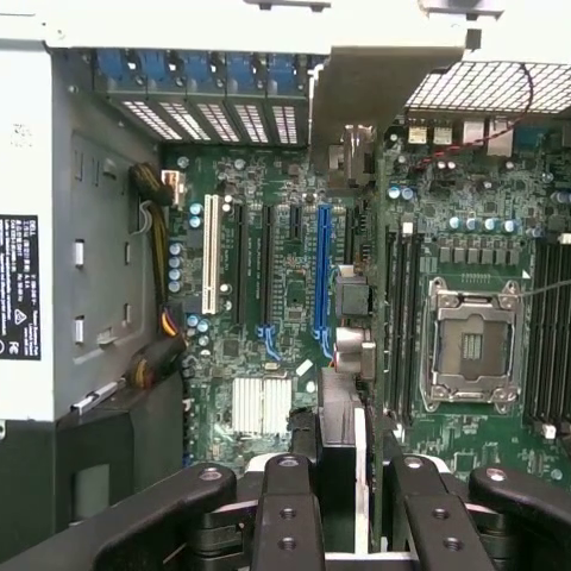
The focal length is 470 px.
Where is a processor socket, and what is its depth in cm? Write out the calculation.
Position in the image: (472, 327)
Endpoints: (469, 402), (473, 293)
Span in the image = √((473 − 469)² + (402 − 293)²) = 109 px
Real span ≈ 8.3 cm
Depth = focal length × real span ÷ span in the image = 470 × 8.3 ÷ 109 = 35.8 cm
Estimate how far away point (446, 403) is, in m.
0.358
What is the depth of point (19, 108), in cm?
20.2
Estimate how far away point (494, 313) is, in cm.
35.0
